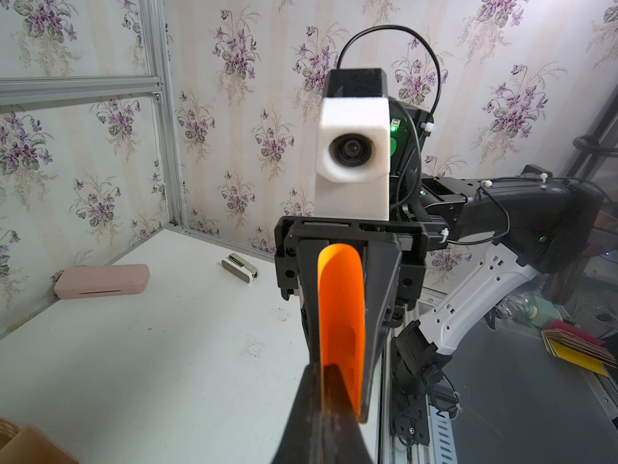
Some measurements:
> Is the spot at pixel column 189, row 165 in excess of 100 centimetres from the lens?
no
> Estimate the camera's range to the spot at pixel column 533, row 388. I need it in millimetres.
The depth is 567 millimetres.
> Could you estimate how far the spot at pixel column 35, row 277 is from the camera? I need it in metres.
I'd estimate 0.58 metres.
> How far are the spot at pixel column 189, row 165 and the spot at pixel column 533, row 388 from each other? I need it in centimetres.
Looks like 107 centimetres.
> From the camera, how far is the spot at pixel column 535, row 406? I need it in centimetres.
53 centimetres or so.
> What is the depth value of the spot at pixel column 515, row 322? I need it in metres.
0.72 metres.
